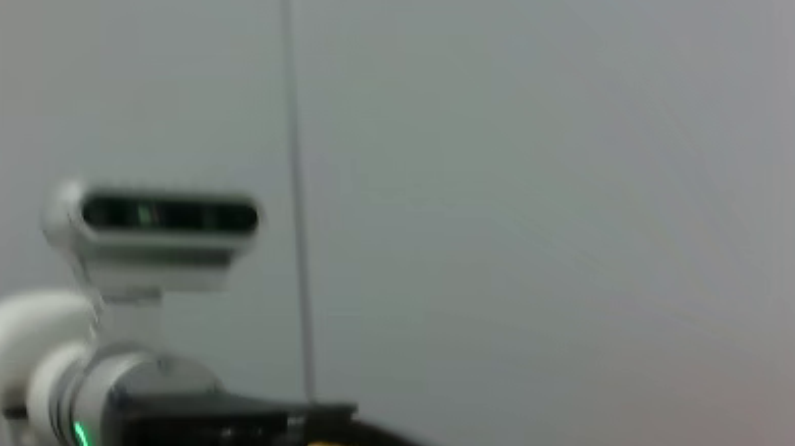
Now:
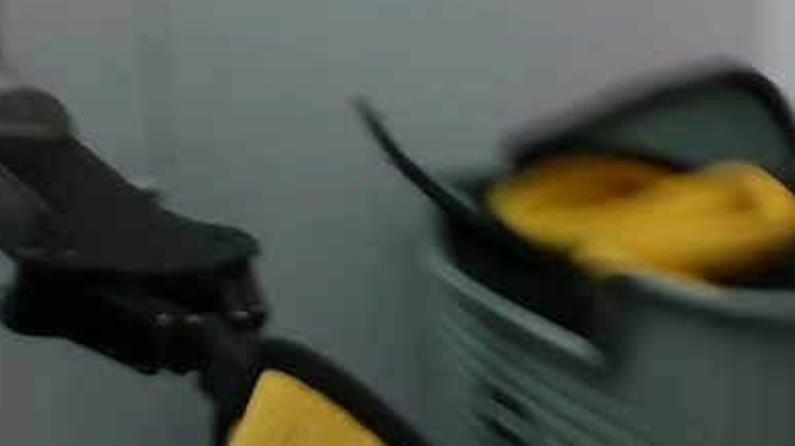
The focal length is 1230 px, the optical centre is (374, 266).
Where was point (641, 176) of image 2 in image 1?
out of view
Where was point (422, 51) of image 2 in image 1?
[544, 445]
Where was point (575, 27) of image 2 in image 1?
[675, 423]
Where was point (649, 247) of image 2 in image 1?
out of view
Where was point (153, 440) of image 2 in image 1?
out of view
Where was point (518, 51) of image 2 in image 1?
[626, 444]
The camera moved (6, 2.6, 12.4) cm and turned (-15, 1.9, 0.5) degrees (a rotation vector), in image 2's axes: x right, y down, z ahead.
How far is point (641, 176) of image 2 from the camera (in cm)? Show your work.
Match in image 1: out of view, so can't triangulate
Depth by eye ≈ 57.9 cm
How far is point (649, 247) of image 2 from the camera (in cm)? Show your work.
Match in image 1: out of view, so can't triangulate
Depth by eye ≈ 49.1 cm
